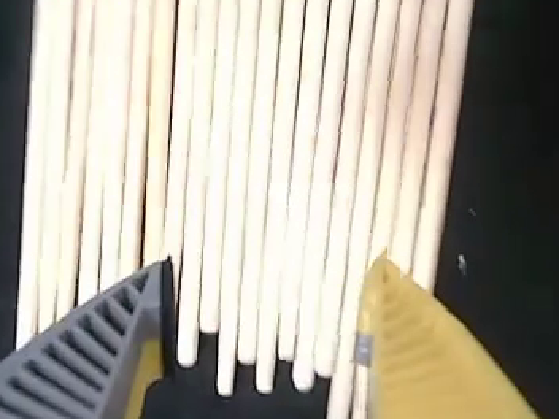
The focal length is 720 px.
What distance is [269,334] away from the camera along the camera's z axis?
7.63 inches

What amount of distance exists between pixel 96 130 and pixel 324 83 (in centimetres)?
6.1

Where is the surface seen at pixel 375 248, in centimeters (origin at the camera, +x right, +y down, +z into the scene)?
(2.4, 1.0, 18.8)

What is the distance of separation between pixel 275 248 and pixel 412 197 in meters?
0.037

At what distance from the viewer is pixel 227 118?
186mm

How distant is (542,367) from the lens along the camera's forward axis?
19.4cm

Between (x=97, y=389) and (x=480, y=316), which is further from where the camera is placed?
(x=480, y=316)

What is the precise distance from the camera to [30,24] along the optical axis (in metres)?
0.187

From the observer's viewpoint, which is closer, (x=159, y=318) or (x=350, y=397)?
(x=159, y=318)

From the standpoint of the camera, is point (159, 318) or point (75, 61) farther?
point (75, 61)

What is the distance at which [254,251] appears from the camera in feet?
0.623

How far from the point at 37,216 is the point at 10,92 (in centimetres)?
3.5

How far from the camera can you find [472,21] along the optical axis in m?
0.181

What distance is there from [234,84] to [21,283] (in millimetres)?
80

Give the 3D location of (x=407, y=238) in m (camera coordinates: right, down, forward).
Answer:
(0.032, 0.007, 0.188)

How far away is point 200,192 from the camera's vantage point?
0.617 feet

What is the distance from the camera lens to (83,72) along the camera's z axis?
0.612 ft

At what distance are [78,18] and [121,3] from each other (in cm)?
1.2

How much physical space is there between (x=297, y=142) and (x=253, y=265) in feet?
0.113

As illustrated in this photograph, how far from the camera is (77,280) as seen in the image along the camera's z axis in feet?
0.643

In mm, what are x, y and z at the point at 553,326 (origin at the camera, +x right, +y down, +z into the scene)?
(68, 29, 192)
